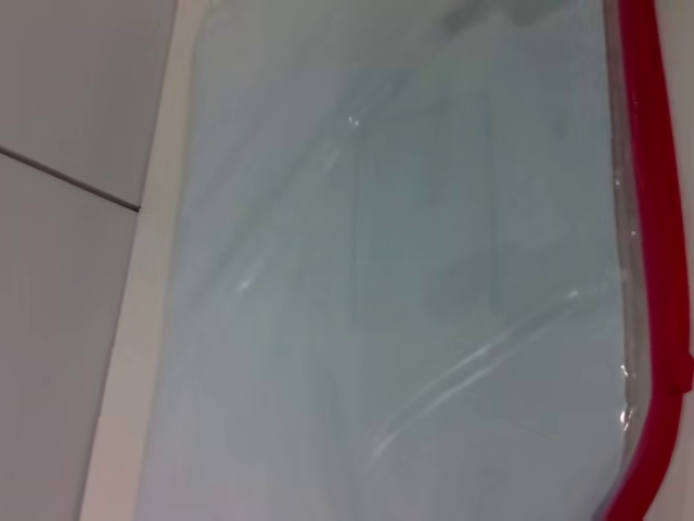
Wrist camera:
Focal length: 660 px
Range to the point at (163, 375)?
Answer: Close to 36 cm.
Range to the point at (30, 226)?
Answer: Close to 33 cm.
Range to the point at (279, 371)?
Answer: Close to 33 cm.
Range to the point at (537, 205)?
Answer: Close to 28 cm.
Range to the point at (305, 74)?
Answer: Close to 37 cm.
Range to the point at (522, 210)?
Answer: Close to 28 cm.
